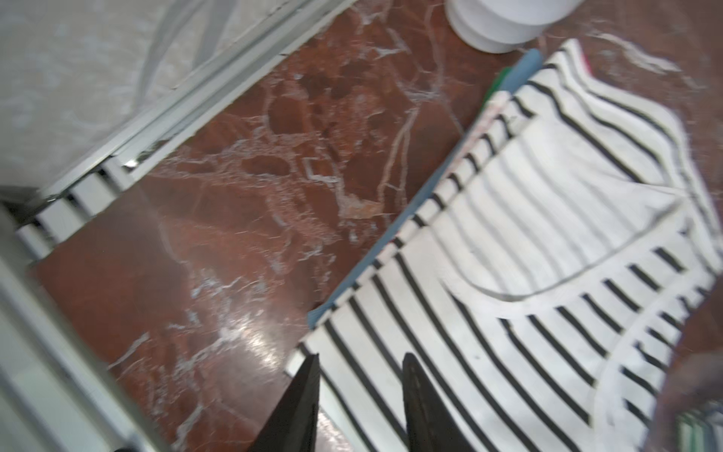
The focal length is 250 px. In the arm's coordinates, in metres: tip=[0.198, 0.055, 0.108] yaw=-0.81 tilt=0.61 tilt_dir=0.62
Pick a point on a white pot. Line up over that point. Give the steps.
White pot: at (495, 25)
Where the gripper would land: (350, 328)
Gap right in the picture ≈ 0.116 m
Gap up in the picture ≈ 0.211 m
Picture right, in the arm's axes = (cos(yaw), sin(yaw)) = (cos(-0.81), sin(-0.81)) = (0.689, -0.724)
Picture up, in the arm's axes = (-sin(yaw), cos(yaw)) = (0.724, 0.689)
Move = gap right × picture right + gap up × picture up = 0.116 × (0.689, -0.724) + 0.211 × (0.724, 0.689) = (0.233, 0.061) m
New position = tip + move = (0.198, 0.055) + (0.233, 0.061) = (0.431, 0.116) m
Length of the move = √(0.233² + 0.061²) = 0.241 m
Lined up before the move (within 0.02 m)? 0.241 ≥ 0.02, so no
